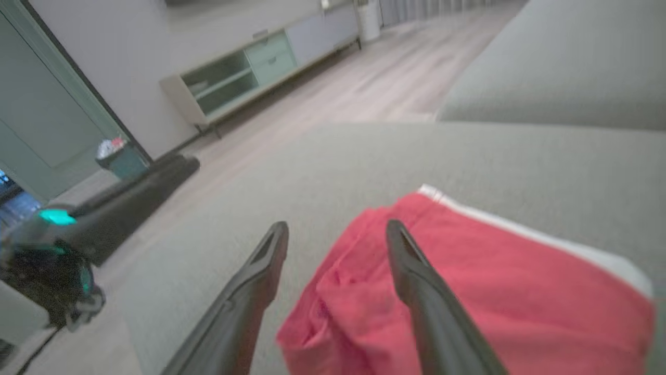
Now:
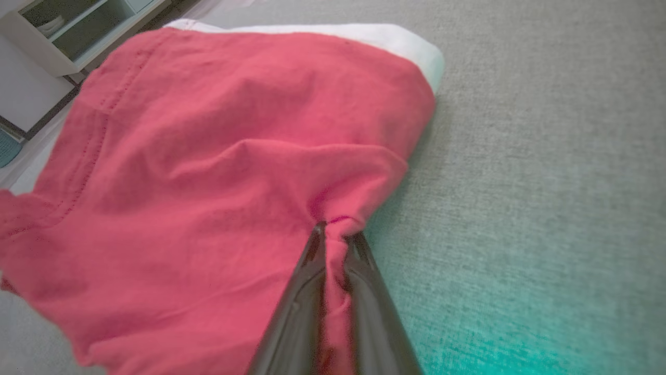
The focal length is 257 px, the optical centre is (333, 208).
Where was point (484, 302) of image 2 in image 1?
out of view
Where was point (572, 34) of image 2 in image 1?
out of view
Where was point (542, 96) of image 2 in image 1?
out of view
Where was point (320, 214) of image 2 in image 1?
out of view
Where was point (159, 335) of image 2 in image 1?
out of view
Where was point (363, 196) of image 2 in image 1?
out of view
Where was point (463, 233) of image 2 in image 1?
out of view
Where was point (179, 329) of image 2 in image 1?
out of view
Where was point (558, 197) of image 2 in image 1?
out of view
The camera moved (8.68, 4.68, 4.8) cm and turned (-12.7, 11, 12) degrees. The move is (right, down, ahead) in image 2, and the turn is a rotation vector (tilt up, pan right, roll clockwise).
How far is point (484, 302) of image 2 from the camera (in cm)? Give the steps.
In image 1: out of view, so can't triangulate
Depth ~ 8.0 cm
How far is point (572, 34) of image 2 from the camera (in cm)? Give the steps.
In image 1: out of view, so can't triangulate
Depth ~ 11.7 cm
